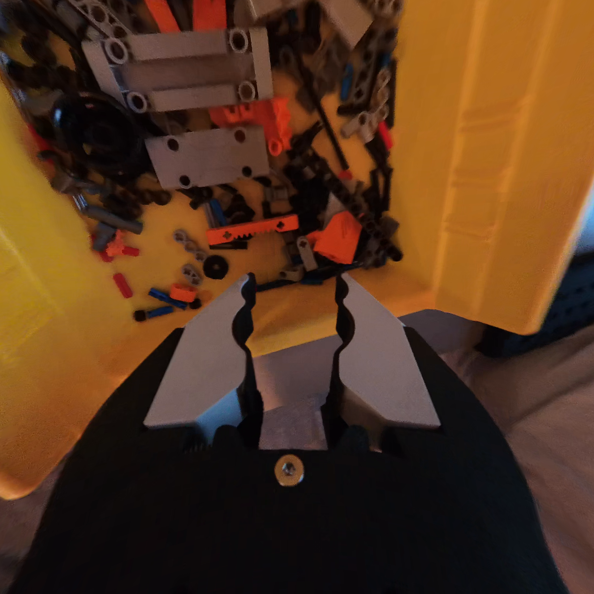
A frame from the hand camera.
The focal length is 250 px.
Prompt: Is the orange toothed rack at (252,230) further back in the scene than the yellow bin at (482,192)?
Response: yep

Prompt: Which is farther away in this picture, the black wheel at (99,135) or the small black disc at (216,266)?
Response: the small black disc

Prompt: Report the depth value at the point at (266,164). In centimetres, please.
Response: 13.2 centimetres

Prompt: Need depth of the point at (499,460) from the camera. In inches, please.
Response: 2.2 inches

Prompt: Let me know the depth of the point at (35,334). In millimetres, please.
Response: 97 millimetres

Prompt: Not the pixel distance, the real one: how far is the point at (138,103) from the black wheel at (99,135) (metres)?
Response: 0.022 metres

